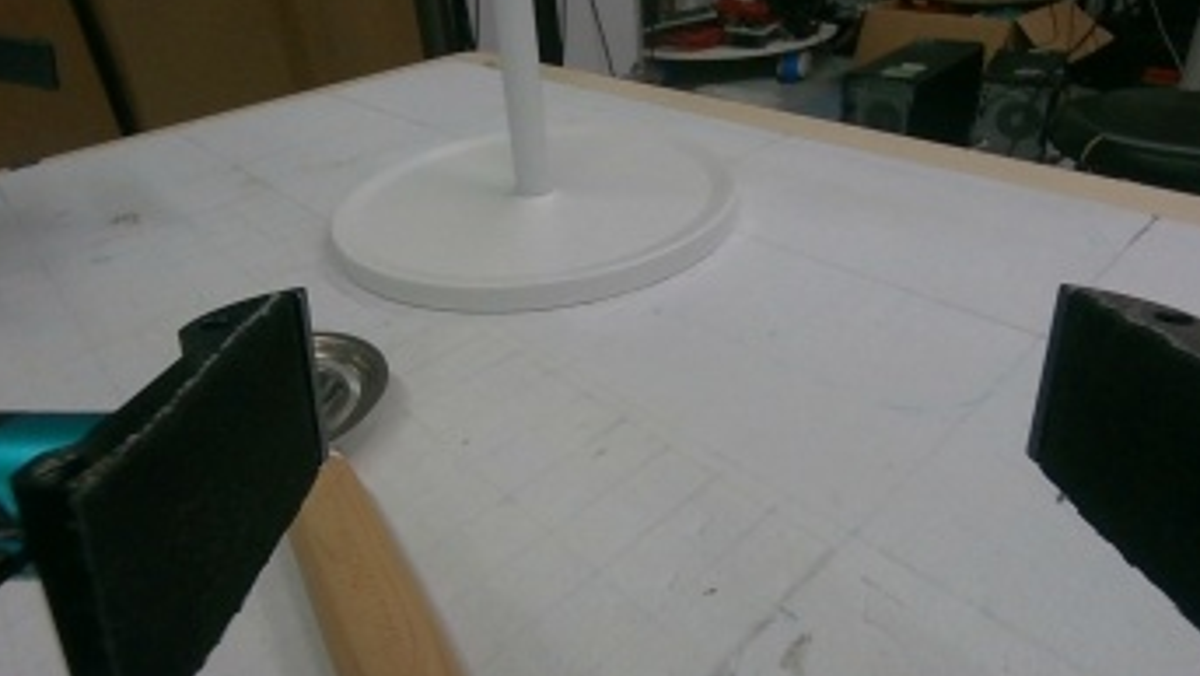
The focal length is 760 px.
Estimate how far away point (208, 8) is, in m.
1.730
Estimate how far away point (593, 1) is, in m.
2.701
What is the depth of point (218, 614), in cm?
7.1
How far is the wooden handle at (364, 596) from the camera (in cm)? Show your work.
True span ≈ 2.2 cm
Endpoints: (320, 619), (411, 574)
Apparent span = √((411 - 320)² + (619 - 574)²) = 102 px
Distance from the camera = focal length · true span / apparent span = 760 · 2.2 / 102 = 16.4 cm
